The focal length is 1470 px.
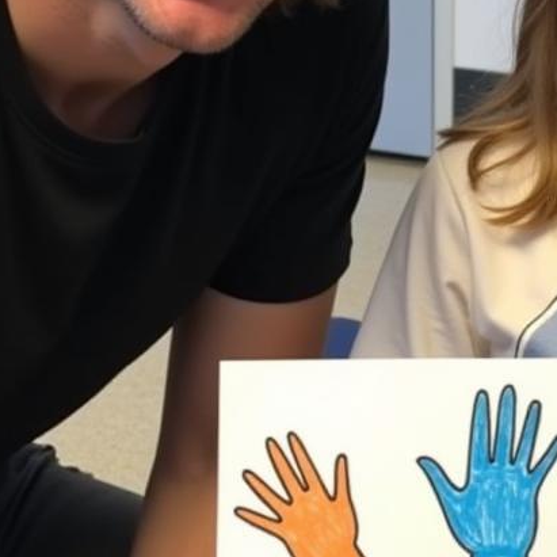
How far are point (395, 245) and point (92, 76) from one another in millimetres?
256

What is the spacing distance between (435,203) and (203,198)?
19 cm

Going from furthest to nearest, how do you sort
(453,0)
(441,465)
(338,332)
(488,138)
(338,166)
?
(453,0)
(338,332)
(338,166)
(488,138)
(441,465)

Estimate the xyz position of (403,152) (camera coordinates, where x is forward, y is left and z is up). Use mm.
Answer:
(3895, -332, 336)

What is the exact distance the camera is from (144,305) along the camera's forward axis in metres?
1.16

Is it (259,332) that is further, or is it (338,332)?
(338,332)

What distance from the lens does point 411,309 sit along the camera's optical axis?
3.40ft

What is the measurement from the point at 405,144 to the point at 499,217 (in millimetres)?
2891

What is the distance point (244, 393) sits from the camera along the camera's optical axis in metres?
0.86

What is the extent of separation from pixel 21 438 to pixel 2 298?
0.19m

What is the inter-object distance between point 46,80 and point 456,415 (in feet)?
1.40

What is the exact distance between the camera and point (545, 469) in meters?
0.85

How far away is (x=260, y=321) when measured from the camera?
48.2 inches

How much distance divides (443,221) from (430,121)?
9.12 ft

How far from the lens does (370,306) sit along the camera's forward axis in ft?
3.56

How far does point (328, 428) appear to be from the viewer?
2.82 ft

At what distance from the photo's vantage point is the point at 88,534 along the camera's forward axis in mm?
1356

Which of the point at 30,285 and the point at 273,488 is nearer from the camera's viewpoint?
the point at 273,488

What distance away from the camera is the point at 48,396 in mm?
1174

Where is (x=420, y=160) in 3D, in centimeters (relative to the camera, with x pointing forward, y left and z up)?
(387, -38, 31)

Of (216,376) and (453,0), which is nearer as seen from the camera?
(216,376)

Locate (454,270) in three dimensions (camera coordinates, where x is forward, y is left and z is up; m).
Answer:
(1.02, -0.12, 0.01)

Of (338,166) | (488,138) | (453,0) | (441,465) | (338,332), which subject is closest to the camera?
(441,465)
